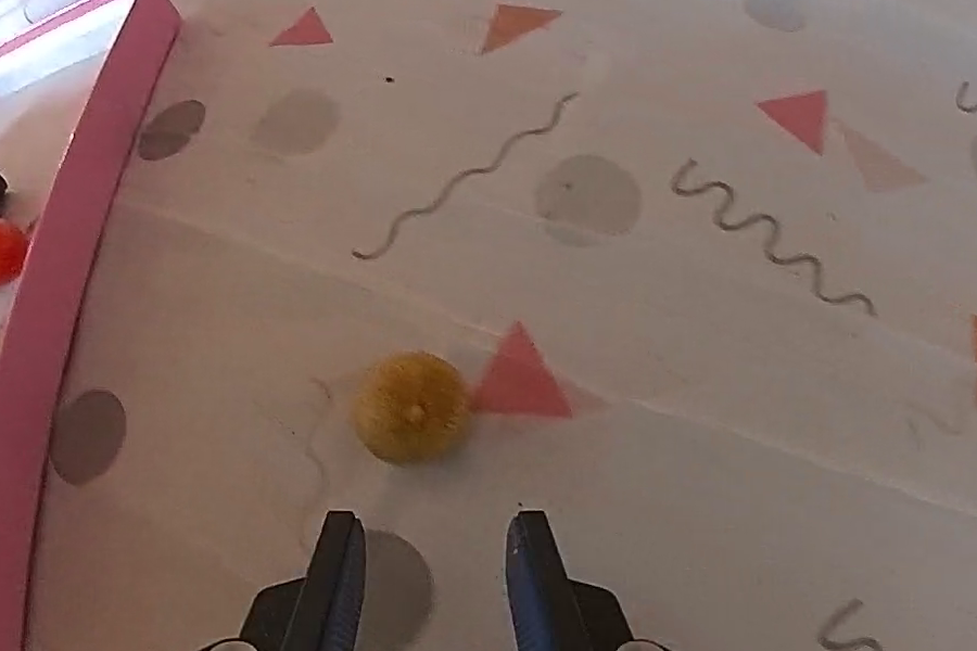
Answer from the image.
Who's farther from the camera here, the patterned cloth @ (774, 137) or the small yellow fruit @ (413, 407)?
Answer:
patterned cloth
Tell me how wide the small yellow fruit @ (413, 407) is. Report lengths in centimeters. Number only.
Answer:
2.7
